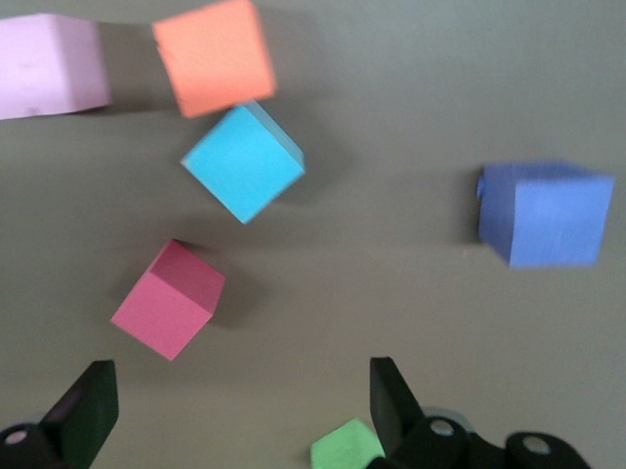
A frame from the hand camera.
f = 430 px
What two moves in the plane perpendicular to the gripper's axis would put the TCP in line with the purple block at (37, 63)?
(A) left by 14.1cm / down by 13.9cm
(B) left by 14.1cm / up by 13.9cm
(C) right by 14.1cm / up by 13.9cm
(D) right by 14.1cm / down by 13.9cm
B
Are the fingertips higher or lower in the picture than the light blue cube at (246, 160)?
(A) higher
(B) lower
B
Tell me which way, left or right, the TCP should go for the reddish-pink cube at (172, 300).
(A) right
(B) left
B
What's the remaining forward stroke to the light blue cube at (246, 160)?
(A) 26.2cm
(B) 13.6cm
B
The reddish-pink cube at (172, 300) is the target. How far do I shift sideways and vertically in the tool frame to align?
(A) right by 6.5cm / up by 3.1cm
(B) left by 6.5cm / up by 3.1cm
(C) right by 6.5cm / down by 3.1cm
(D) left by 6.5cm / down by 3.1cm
D
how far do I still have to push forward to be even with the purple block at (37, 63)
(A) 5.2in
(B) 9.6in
A
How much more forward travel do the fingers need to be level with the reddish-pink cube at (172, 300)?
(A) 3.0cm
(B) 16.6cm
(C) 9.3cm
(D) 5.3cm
B
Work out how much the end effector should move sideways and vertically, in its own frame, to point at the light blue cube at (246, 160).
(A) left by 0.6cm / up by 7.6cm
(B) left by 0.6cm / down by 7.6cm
A
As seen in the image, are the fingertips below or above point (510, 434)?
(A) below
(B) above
B
